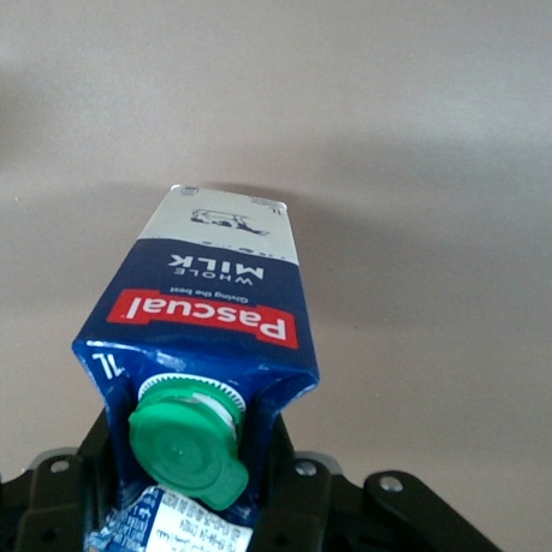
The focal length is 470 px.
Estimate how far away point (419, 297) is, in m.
0.397
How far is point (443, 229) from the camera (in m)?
0.380
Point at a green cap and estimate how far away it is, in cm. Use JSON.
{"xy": [187, 420], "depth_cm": 11.7}
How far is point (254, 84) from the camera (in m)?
0.352
